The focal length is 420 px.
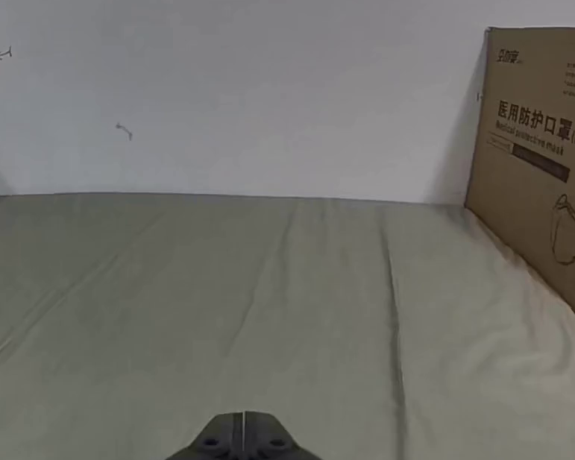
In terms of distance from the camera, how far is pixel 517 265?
2.612ft

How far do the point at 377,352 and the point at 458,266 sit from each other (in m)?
0.340

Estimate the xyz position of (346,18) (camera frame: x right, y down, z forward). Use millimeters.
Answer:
(150, -508, 938)

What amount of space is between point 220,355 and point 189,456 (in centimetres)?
42.4

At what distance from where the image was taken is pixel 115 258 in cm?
70.3

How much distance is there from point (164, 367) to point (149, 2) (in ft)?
2.732

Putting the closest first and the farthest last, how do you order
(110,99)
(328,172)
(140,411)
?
(140,411) < (110,99) < (328,172)

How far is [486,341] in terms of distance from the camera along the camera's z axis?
1.827 ft

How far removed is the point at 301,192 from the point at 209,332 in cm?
62.2

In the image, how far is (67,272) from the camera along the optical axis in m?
0.639

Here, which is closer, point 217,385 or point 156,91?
point 217,385

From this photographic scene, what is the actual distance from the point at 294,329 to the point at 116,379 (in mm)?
241

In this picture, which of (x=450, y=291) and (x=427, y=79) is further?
(x=427, y=79)

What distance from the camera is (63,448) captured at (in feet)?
1.091

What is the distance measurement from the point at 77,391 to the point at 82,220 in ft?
1.765

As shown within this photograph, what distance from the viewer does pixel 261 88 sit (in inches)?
38.82

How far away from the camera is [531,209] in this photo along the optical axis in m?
0.829

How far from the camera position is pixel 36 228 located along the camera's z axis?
794mm

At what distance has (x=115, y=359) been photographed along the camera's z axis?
46.3cm

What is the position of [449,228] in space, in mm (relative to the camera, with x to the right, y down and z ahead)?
(380, -5, 953)

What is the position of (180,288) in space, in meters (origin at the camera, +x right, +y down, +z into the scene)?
(-0.164, 0.090, 0.629)

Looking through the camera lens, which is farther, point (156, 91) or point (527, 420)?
point (156, 91)

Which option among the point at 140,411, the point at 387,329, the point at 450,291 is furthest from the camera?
the point at 450,291
